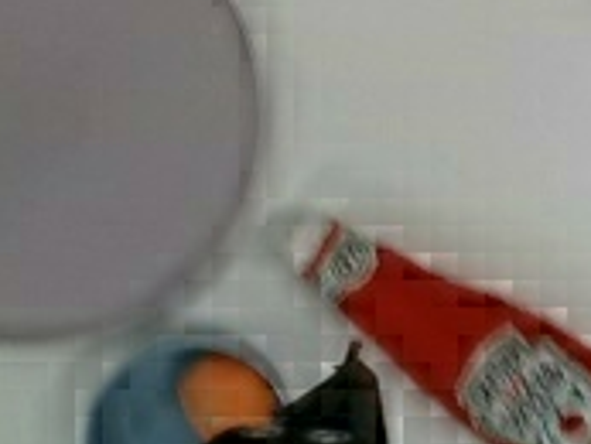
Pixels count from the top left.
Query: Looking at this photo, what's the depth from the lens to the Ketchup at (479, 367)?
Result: 50.7 cm
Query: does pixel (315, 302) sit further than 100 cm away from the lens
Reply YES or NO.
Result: NO
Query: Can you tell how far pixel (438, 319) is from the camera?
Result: 51.9 cm
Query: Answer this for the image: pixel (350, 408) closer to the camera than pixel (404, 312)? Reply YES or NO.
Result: YES
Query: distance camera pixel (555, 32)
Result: 57.3 cm
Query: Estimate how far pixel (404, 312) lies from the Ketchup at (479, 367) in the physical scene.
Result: 4.6 cm
